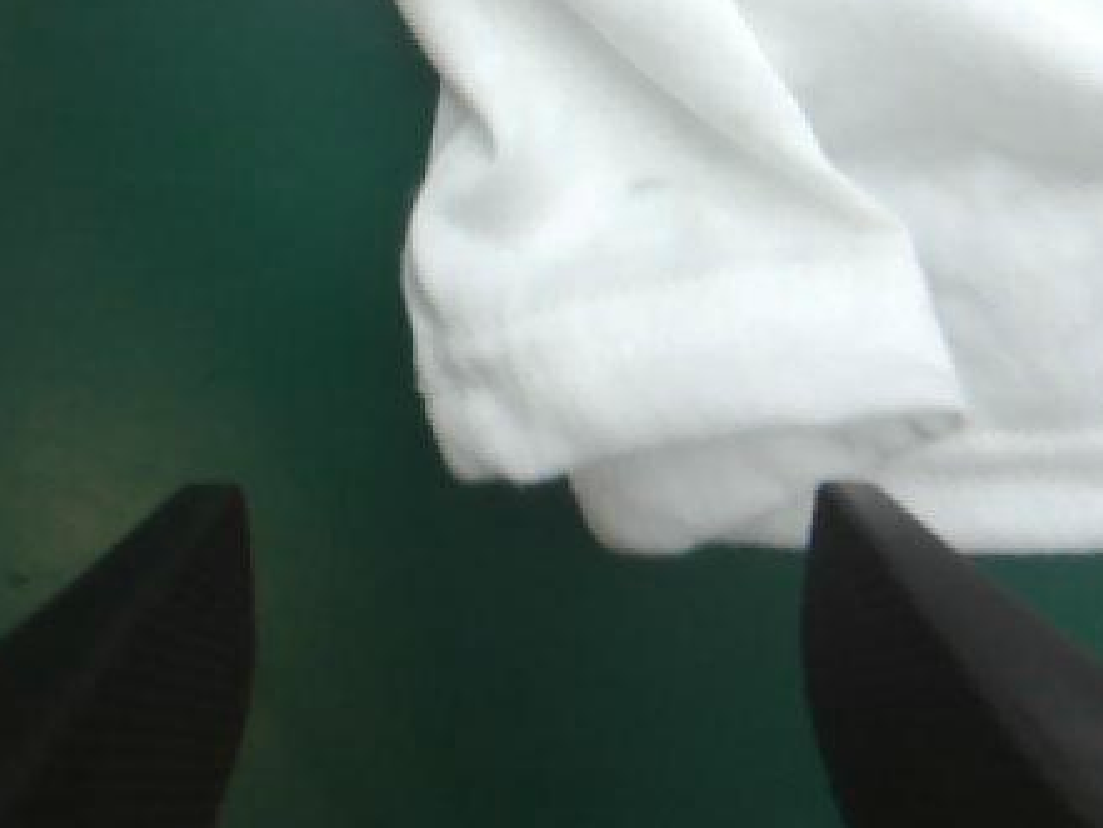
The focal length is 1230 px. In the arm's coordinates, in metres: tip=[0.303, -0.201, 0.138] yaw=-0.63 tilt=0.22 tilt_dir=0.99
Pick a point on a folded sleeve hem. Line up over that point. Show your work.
Folded sleeve hem: at (699, 386)
Spot straight below the gripper: (539, 449)
Offset right in the image ≈ 0.020 m
Offset up in the image ≈ 0.008 m
Image right, in the arm's axes = (cos(yaw), sin(yaw)) = (cos(-0.63), sin(-0.63)) = (0.808, -0.589)
Image up, in the arm's axes = (-sin(yaw), cos(yaw)) = (0.589, 0.808)
Move = offset right × image right + offset up × image up = 0.020 × (0.808, -0.589) + 0.008 × (0.589, 0.808) = (0.021, -0.005) m
New position = tip + move = (0.303, -0.201) + (0.021, -0.005) = (0.324, -0.206) m
Distance to move = √(0.021² + (-0.005)²) = 0.022 m
Lined up before the move (within 0.02 m)? 0.022 ≥ 0.02, so no
